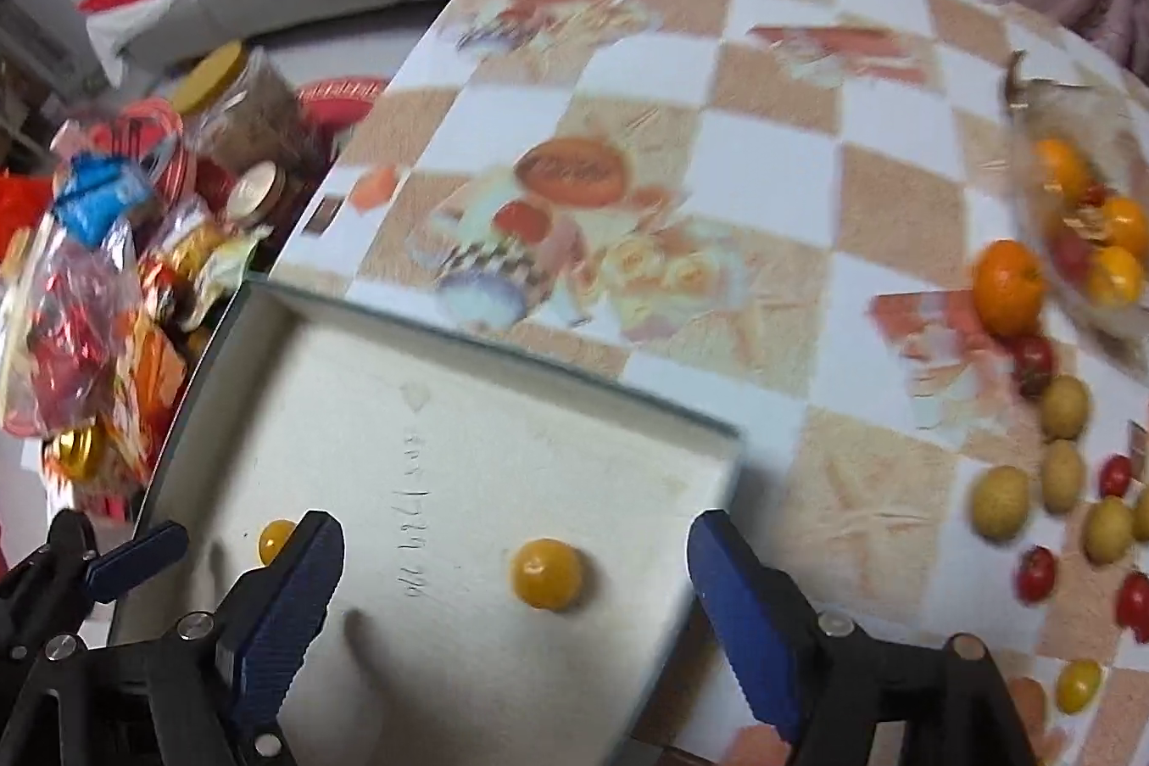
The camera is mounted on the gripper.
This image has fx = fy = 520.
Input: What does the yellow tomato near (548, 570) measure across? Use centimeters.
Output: 2.2
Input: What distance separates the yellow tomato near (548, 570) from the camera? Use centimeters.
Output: 14.7
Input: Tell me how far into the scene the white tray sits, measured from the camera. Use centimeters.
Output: 15.3
